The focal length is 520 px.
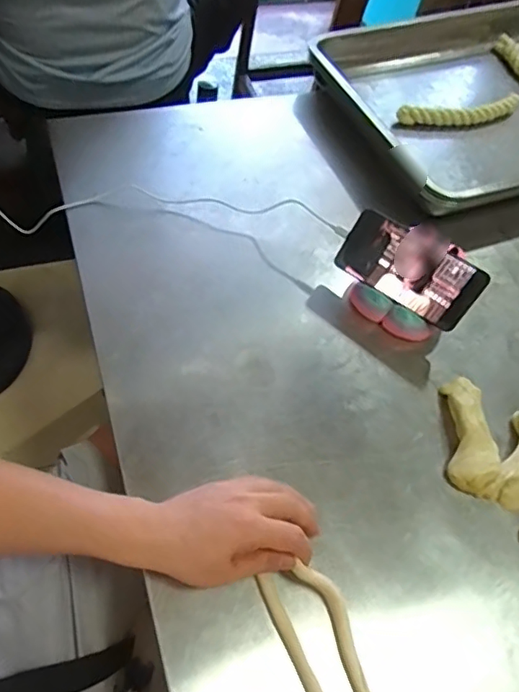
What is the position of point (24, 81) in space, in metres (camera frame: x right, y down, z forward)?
(-0.460, -0.501, 0.999)

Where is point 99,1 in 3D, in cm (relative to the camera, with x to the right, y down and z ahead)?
(-28.0, -57.7, 91.3)

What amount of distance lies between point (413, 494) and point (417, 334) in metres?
0.20

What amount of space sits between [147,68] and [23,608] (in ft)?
3.21

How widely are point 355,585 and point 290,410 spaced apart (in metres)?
0.19

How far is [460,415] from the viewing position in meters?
0.59

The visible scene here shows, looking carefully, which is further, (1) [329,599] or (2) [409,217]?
(2) [409,217]

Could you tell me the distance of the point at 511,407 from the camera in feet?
2.06

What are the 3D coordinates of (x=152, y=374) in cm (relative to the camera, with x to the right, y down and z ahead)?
(-12.6, 3.8, 58.0)

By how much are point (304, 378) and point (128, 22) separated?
77.4 cm

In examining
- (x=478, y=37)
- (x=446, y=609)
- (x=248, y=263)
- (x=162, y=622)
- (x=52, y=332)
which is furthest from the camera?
(x=52, y=332)

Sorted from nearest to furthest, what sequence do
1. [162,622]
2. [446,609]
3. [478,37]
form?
[162,622] → [446,609] → [478,37]

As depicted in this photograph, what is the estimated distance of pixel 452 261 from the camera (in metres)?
0.62

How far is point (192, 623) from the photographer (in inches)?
17.12

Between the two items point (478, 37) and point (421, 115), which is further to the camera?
point (478, 37)

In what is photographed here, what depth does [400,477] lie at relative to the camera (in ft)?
1.82

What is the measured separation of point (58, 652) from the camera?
470mm

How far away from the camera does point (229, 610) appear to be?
0.45 metres

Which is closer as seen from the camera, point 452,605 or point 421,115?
point 452,605

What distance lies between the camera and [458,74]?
1.04m

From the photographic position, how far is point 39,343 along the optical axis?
57.75 inches

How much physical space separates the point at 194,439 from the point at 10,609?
25.3 centimetres

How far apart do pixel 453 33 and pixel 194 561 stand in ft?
3.46
